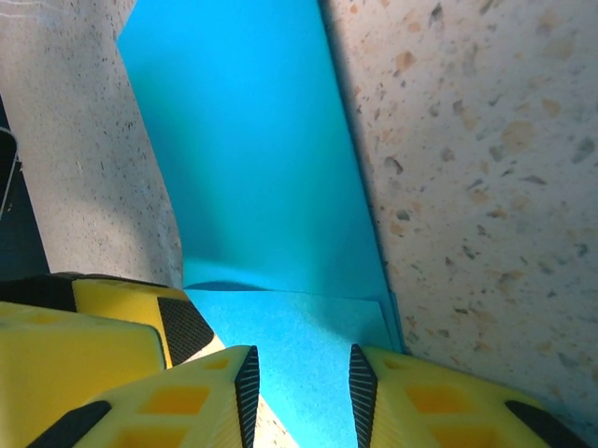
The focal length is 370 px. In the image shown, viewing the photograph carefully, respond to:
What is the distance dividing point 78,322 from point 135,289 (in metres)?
0.057

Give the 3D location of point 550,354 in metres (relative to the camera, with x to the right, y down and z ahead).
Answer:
(0.042, 0.021, 0.061)

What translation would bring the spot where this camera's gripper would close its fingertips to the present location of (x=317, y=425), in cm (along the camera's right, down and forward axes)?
(0.4, 2.8, 2.2)

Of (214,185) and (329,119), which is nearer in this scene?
(329,119)

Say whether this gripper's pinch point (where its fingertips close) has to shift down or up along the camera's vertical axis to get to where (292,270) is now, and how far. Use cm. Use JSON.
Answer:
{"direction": "up", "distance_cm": 2.3}

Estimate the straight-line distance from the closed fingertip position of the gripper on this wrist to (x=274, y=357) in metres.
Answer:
0.034

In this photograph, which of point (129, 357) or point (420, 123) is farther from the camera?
point (129, 357)

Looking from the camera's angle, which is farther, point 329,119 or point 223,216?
point 223,216

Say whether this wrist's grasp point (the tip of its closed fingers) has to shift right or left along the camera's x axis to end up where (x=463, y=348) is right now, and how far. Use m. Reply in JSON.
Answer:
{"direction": "right", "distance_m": 0.031}

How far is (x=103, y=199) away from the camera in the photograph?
240 mm

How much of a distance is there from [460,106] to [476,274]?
0.099 ft

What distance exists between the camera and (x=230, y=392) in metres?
0.066

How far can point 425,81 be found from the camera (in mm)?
66

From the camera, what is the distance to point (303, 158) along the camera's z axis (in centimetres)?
9.0

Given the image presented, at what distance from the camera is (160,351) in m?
0.100

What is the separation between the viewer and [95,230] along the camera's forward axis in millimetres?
276

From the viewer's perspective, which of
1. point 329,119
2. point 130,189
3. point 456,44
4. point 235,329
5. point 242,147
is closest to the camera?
point 456,44

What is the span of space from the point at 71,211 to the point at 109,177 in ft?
0.475

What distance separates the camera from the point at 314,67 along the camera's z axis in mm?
81

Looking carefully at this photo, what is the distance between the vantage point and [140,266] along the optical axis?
213 millimetres

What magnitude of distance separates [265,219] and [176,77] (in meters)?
0.063

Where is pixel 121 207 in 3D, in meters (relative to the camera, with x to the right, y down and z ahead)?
(-0.105, -0.012, 0.214)

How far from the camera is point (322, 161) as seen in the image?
0.283 ft

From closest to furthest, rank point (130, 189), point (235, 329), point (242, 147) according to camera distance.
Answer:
point (242, 147), point (235, 329), point (130, 189)

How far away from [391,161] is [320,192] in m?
0.021

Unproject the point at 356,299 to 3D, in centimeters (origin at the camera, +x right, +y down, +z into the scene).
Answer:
(1.4, 1.7, 8.9)
